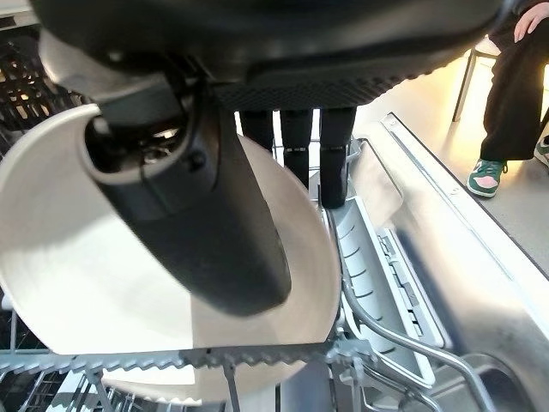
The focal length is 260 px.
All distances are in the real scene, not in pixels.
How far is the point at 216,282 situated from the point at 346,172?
108 millimetres

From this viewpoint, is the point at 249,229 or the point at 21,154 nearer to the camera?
the point at 249,229

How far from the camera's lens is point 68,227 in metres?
0.148

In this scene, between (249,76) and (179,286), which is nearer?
(249,76)

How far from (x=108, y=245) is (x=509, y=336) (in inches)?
11.15

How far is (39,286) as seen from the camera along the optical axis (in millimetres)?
146

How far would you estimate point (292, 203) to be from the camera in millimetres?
126

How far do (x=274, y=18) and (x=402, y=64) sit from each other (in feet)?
0.089

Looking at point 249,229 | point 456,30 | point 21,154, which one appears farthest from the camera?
point 21,154

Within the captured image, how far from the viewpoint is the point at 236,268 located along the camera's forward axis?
0.075 m

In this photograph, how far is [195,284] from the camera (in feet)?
0.248

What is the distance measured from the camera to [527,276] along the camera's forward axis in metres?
0.207

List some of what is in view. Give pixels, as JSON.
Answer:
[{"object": "white plate", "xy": [104, 284]}]

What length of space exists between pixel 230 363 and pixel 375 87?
0.128 m

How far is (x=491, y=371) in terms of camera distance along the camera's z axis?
0.183 metres

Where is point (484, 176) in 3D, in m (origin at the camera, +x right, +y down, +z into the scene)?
(0.937, -0.170, 1.157)

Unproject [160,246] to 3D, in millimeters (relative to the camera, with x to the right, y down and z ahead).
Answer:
(-27, 8, 63)

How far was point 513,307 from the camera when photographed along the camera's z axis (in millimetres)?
195
